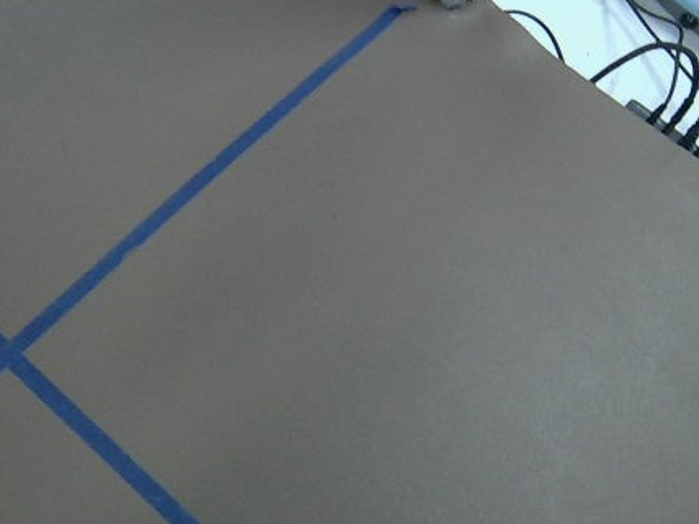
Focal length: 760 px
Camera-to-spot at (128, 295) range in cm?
40.8
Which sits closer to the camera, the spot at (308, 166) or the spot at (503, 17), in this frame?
spot at (308, 166)
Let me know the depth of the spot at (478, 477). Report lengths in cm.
40.4
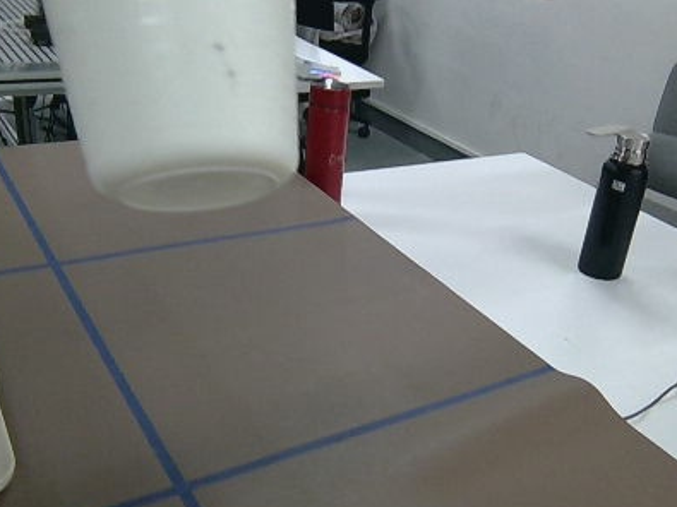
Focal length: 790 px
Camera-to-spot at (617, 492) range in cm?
64.2
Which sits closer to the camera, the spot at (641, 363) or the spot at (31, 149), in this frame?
spot at (641, 363)
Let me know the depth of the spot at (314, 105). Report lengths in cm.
127.2
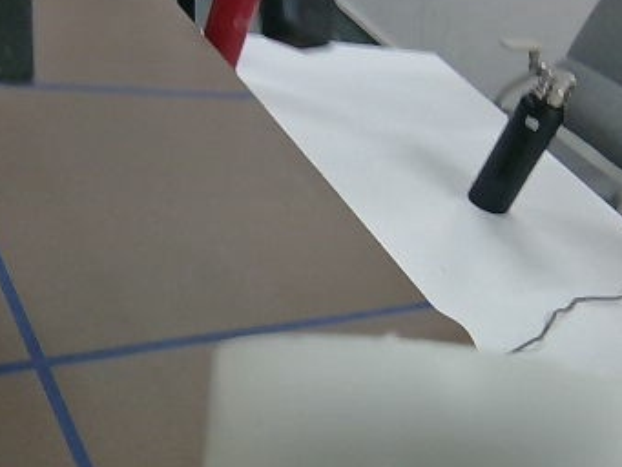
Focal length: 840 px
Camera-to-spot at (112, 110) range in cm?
95.0
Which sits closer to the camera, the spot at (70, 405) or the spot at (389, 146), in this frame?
spot at (70, 405)
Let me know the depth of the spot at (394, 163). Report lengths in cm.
132.1
